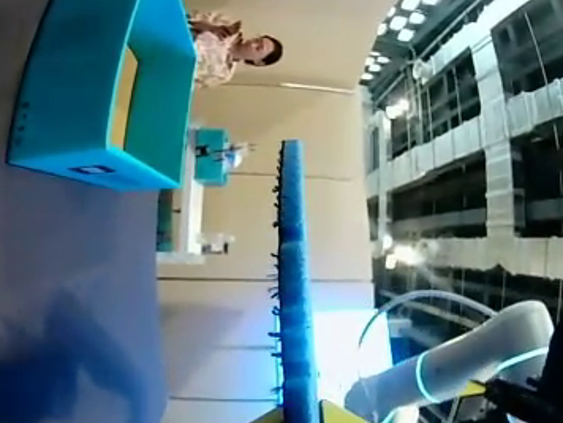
Prompt: Compute the depth of the surface at 187,192 in camera coordinates. [metres] Round it.
Response: Seen from the camera, the surface at 187,192 lies at a depth of 1.8 m.

Prompt: Estimate the real-world distance between the surface at 98,40 and the surface at 245,54. [metres] Round it.
Response: The surface at 98,40 and the surface at 245,54 sit about 1.7 m from each other.

Prompt: How far does the surface at 245,54 lie from the point of view of this shot in metres? Round it.
Response: Looking through the camera, the surface at 245,54 is about 1.8 m away.

Prompt: Distance of the surface at 514,121 from the lens in metres? Round it.
Response: The surface at 514,121 sits 3.5 m from the camera.

